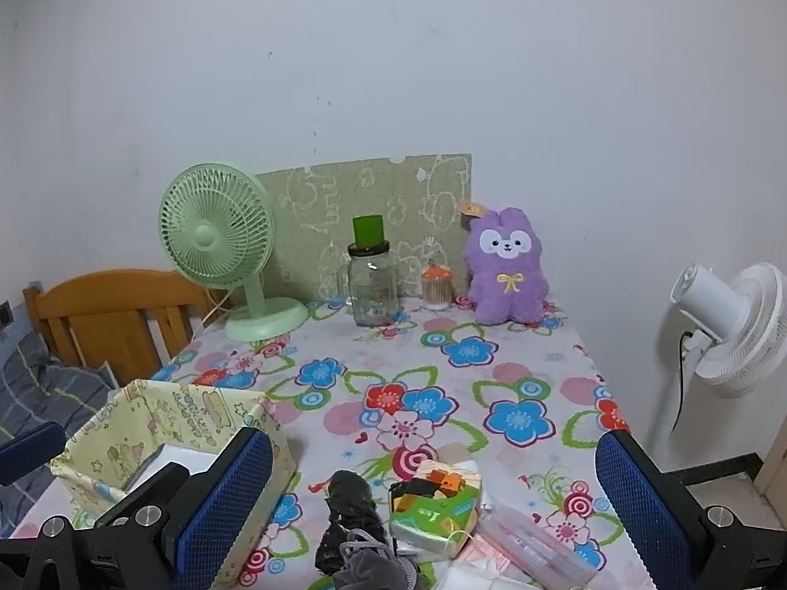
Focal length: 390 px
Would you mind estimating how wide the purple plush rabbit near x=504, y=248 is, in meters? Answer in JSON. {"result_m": 0.122}
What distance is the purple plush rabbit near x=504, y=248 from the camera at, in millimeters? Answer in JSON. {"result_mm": 663}
